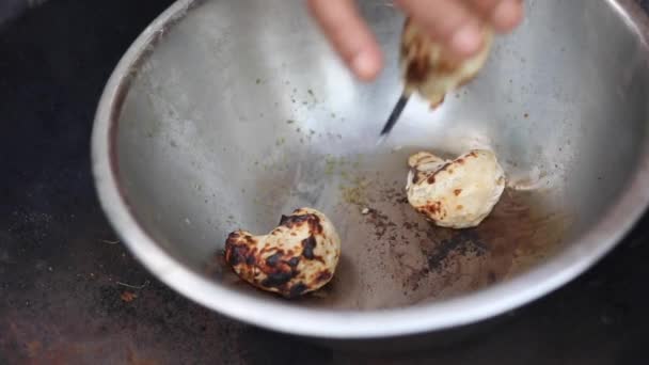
- How far off is the metal knife blade from whoever took this picture in inches?
= 16.8
